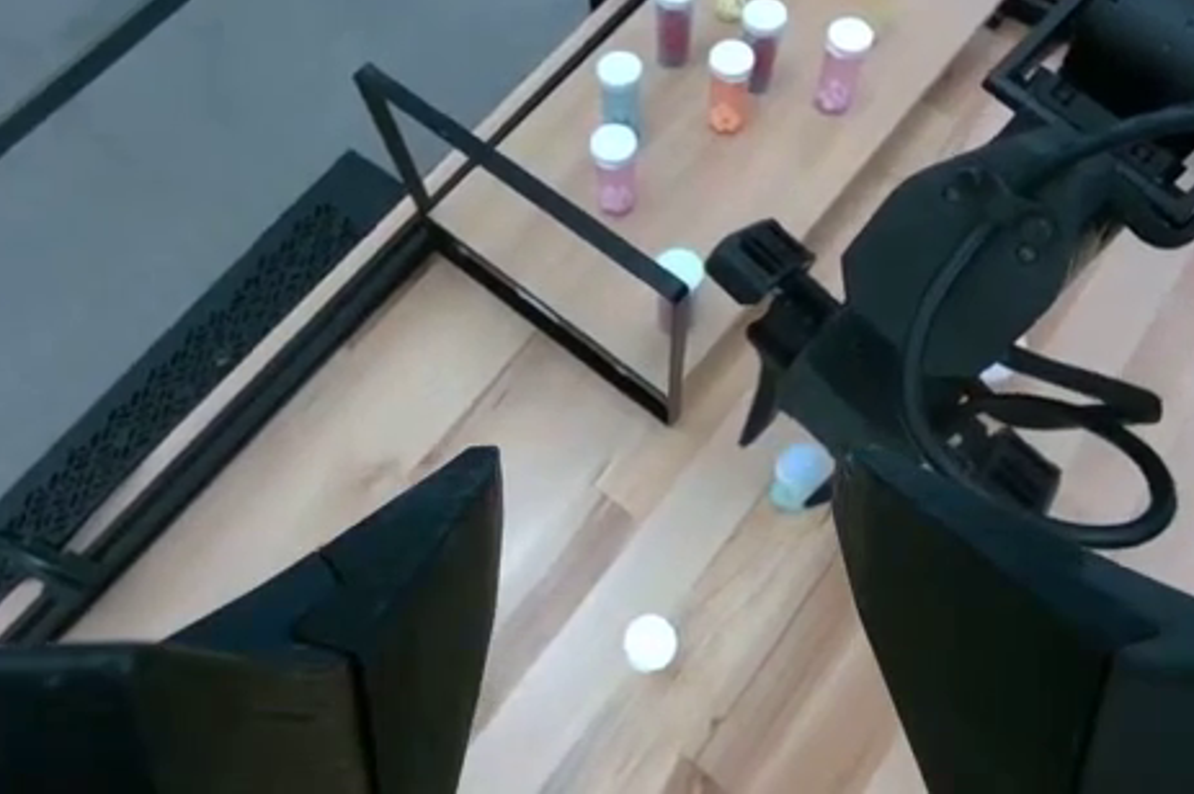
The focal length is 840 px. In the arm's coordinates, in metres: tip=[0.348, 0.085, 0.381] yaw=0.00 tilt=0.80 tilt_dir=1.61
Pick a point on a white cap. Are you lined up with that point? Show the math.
White cap: pixel (615, 140)
Going straight down, the gripper lands at: (635, 680)
Error right in the image ≈ -0.008 m
Error up in the image ≈ 0.277 m
Image right, in the arm's axes = (cos(yaw), sin(yaw)) = (cos(0.00), sin(0.00)) = (1.000, 0.000)
Image up, in the arm's axes = (-sin(yaw), cos(yaw)) = (0.000, 1.000)
Move = error right × image right + error up × image up = -0.008 × (1.000, 0.000) + 0.277 × (0.000, 1.000) = (-0.008, 0.277) m
Target = tip + move = (0.348, 0.085) + (-0.008, 0.277) = (0.340, 0.362) m
Length of the move = √((-0.008)² + 0.277²) = 0.277 m
Lined up (within 0.02 m)? 0.277 ≥ 0.02, so no
